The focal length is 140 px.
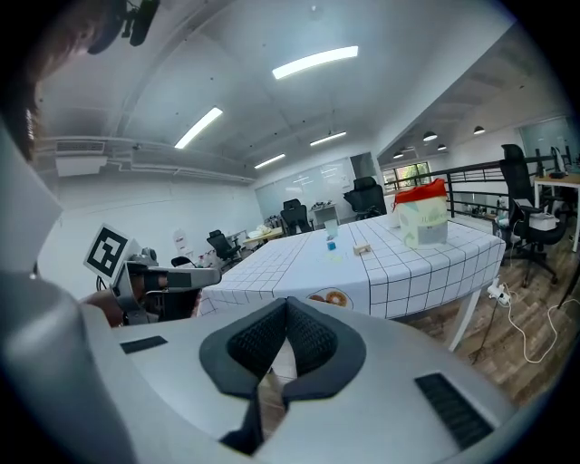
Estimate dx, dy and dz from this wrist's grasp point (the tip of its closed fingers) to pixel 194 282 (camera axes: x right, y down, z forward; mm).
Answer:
(-112, 14, 42)

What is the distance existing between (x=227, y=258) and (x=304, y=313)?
12.388 ft

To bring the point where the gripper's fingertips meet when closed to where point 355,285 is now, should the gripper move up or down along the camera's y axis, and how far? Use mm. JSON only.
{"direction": "down", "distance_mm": 102}

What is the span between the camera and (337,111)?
337.0 cm

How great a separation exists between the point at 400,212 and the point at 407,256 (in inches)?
6.35

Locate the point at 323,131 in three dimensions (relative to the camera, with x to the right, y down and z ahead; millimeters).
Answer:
(1288, -3625, 4358)

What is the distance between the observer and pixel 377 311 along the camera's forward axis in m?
0.328

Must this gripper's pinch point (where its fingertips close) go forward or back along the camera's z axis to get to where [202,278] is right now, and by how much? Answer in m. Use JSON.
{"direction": "forward", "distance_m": 0.050}

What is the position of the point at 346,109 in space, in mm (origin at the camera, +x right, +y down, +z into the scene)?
(1809, -3740, 3234)

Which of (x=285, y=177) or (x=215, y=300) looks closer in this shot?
(x=215, y=300)

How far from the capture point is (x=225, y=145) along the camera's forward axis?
3804 mm

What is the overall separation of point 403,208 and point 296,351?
1.720 feet

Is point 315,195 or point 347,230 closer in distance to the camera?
point 347,230

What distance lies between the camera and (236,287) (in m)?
0.525

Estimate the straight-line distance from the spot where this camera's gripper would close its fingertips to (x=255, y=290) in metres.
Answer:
0.414

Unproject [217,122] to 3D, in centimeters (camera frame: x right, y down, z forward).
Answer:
(-181.3, -276.3, 277.0)

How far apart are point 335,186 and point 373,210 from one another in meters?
3.434

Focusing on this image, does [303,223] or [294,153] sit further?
[294,153]

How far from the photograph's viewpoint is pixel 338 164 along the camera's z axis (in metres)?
4.569

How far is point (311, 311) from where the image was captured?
0.274 feet

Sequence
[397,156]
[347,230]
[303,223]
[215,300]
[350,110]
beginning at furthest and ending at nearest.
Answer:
[397,156] > [350,110] > [303,223] > [347,230] > [215,300]

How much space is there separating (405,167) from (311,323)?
6.373 m

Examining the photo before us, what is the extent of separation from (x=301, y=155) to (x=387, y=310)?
5.579m

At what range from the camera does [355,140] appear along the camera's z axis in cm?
418.5

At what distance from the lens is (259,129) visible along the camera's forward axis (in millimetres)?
3588

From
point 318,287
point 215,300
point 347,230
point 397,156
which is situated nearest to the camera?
point 318,287

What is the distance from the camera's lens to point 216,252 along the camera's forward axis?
321.9 centimetres
